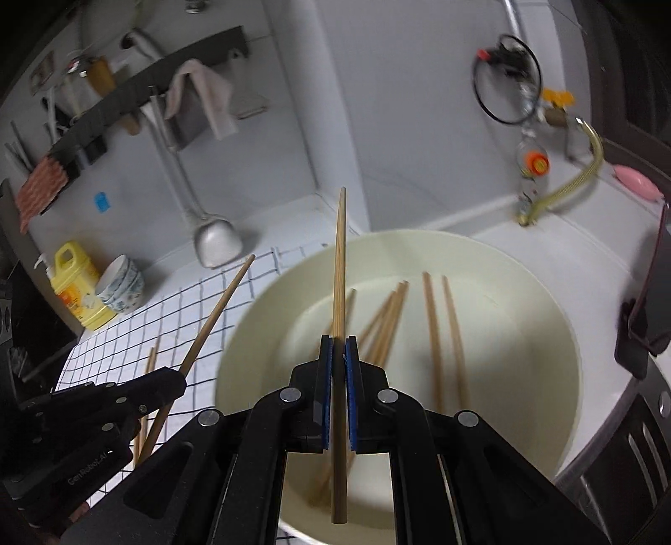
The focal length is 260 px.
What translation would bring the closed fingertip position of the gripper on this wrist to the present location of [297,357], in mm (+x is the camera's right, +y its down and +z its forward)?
(-39, 34, 117)

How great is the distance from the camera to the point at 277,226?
0.522 metres

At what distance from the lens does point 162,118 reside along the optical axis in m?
0.281

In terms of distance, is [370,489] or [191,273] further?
[191,273]

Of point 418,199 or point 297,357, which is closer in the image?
point 297,357

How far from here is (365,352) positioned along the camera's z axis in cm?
23.3

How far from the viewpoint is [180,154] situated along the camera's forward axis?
1.230ft

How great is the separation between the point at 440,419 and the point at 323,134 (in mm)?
363

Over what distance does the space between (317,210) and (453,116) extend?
1.128ft

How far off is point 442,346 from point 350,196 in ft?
0.721

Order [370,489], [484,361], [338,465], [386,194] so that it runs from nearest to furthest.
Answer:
1. [338,465]
2. [370,489]
3. [484,361]
4. [386,194]

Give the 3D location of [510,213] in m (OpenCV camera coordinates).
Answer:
(0.293, -0.123, 0.351)

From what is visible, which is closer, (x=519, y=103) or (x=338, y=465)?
(x=338, y=465)

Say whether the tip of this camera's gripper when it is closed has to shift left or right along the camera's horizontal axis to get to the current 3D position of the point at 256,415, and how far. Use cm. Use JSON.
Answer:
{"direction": "left", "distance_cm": 2.5}

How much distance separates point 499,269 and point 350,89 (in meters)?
0.231

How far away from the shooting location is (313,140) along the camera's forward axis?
393 millimetres

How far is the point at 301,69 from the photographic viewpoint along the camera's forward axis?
0.893 feet

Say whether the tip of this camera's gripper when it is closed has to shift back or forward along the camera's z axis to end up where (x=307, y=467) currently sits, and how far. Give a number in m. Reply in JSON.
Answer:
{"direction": "forward", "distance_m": 0.038}

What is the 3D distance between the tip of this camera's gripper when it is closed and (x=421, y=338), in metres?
0.127

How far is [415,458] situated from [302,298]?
0.774 ft

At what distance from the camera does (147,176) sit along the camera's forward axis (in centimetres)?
37.3

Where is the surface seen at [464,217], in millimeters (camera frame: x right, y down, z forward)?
(185, -99, 333)

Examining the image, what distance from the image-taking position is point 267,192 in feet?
1.611

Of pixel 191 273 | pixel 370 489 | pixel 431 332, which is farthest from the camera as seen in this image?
pixel 191 273

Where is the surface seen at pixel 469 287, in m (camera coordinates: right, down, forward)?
(0.143, 0.002, 0.252)

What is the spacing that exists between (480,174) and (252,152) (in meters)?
0.403

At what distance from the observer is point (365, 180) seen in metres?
0.271
